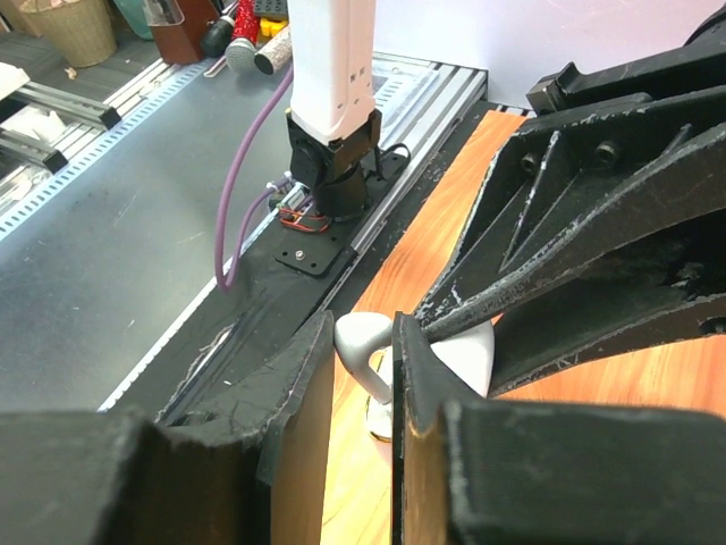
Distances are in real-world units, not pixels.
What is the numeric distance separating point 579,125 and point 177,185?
0.620 metres

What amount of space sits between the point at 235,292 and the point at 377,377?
0.406 m

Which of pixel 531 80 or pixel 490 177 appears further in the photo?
pixel 531 80

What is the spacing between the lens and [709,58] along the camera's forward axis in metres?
0.119

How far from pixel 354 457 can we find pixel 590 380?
0.209m

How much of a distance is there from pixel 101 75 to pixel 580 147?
326.8 cm

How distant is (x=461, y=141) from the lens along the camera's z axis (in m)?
0.642

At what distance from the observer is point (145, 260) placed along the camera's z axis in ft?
1.943

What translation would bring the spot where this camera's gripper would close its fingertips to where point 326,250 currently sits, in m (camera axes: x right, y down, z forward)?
(-0.038, -0.042, 0.389)

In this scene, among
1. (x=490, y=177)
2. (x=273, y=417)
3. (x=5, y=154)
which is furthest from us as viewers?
(x=5, y=154)

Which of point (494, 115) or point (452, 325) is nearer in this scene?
point (452, 325)

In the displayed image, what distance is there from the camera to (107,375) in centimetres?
50.1

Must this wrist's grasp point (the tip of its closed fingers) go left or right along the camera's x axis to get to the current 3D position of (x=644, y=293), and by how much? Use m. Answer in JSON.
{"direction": "right", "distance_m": 0.085}

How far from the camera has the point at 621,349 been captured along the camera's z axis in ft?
0.472

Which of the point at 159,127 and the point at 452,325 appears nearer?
the point at 452,325

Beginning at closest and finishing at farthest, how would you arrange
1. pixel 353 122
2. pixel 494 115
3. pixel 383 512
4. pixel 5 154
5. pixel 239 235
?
pixel 383 512
pixel 353 122
pixel 239 235
pixel 494 115
pixel 5 154

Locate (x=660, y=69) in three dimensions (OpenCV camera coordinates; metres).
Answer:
(0.082, -0.056, 0.130)

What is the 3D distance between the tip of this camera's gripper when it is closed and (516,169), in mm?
80

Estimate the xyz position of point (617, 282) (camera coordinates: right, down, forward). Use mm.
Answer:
(80, 3, 150)

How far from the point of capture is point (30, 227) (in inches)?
26.57

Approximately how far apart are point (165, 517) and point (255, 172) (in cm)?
64.4

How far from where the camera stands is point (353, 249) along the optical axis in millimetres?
539

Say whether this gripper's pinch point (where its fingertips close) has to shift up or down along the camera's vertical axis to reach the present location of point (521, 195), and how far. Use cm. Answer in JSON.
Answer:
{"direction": "up", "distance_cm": 4.4}

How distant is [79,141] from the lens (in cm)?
78.7

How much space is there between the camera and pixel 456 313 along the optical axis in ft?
0.474

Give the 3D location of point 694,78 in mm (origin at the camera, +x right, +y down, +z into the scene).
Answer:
(88, -51, 125)

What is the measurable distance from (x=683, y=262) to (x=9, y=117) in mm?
1075
